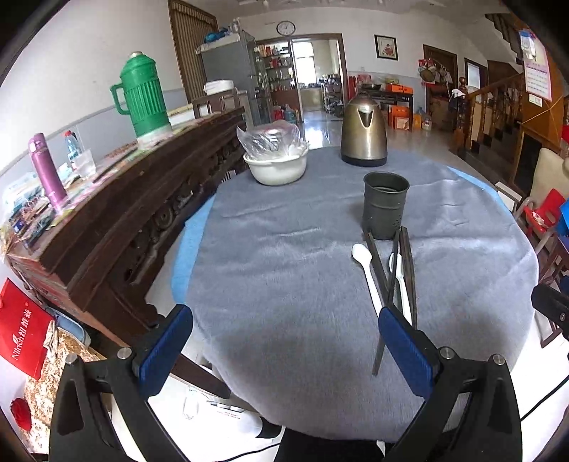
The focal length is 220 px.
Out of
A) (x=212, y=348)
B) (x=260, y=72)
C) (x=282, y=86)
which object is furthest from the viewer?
(x=282, y=86)

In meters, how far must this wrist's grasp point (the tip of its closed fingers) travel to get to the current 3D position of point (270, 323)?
0.16

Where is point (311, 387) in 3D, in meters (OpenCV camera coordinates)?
(0.032, 0.159, 0.203)

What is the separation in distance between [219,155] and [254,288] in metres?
0.60

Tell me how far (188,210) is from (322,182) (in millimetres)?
356

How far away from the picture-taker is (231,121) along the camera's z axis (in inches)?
32.72

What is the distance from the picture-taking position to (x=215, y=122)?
2.294 feet

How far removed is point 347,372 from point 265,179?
0.48m

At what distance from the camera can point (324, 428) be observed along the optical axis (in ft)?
0.55

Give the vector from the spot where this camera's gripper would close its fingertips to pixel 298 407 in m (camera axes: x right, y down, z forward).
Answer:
(0.018, 0.143, 0.058)

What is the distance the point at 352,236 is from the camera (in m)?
0.38

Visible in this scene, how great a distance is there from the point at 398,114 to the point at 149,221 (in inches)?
174.40

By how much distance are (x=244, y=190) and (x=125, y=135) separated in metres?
1.49

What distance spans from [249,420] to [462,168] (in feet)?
10.18

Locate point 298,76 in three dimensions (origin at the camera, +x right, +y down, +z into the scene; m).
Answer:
(0.345, -3.652, 3.713)

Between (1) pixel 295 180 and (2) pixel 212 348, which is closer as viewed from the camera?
(2) pixel 212 348

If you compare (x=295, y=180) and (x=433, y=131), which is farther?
(x=433, y=131)

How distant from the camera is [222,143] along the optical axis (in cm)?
75.4

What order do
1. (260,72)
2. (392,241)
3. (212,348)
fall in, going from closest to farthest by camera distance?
(212,348)
(392,241)
(260,72)

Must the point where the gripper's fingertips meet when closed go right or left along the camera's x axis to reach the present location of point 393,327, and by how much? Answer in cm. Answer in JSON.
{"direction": "right", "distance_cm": 5.2}

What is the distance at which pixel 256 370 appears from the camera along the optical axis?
0.23 metres

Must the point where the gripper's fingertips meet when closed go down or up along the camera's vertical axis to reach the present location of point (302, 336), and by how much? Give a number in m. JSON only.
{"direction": "down", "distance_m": 0.079}

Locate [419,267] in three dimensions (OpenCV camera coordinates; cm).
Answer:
(21.7, 3.8, 29.9)

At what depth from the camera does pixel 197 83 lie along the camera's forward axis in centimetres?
207.3

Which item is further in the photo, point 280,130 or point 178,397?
point 178,397

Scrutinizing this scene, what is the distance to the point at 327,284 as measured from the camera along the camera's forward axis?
308mm

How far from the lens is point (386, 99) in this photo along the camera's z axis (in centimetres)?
312.3
